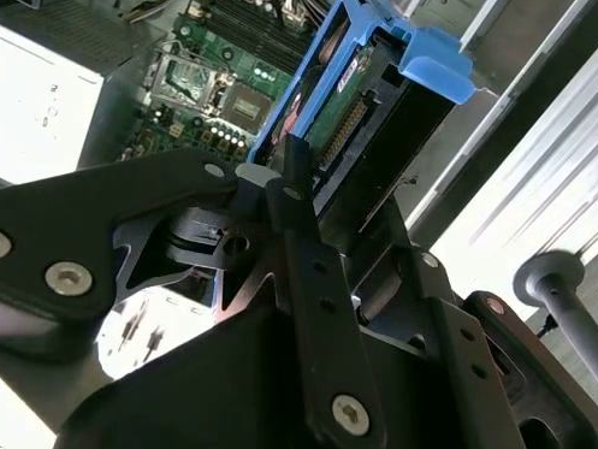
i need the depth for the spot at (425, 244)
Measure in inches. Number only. 13.7
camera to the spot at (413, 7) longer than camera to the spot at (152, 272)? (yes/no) Yes
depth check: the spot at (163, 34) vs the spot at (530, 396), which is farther spot at (163, 34)
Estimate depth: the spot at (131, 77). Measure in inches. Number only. 15.1
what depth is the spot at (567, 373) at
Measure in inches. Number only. 4.0
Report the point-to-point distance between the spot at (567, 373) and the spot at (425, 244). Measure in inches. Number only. 9.8
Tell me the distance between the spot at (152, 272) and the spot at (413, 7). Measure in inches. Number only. 10.2
